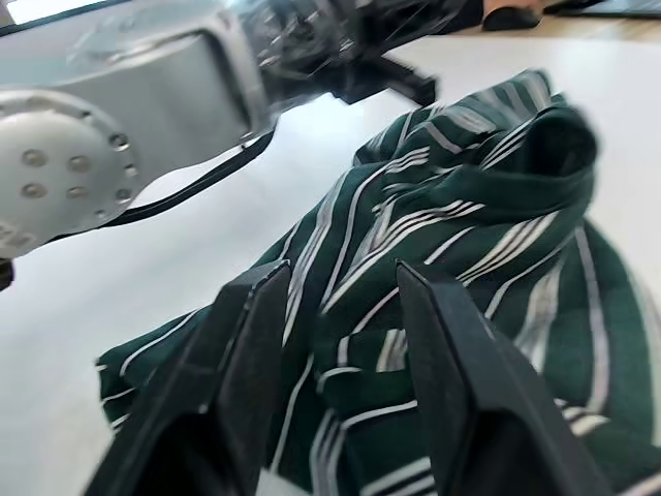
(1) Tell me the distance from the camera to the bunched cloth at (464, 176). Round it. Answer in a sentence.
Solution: The camera sees the bunched cloth at (464, 176) at a depth of 14 cm.
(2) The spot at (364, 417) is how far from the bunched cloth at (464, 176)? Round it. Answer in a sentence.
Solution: As the crow flies, the bunched cloth at (464, 176) to the spot at (364, 417) is 11 cm.
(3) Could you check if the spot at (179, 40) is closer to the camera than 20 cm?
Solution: Yes.
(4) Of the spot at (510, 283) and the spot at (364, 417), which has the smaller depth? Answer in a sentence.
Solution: Between the spot at (510, 283) and the spot at (364, 417), the one closer to the camera is the spot at (364, 417).
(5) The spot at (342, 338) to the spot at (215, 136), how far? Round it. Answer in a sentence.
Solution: Going straight from the spot at (342, 338) to the spot at (215, 136) covers 11 cm.
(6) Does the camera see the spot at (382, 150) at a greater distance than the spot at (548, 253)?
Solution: Yes.
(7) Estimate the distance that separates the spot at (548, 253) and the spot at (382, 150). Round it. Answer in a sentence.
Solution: The straight-line distance between the spot at (548, 253) and the spot at (382, 150) is 12 cm.
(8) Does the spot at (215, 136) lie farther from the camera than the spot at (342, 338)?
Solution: Yes.
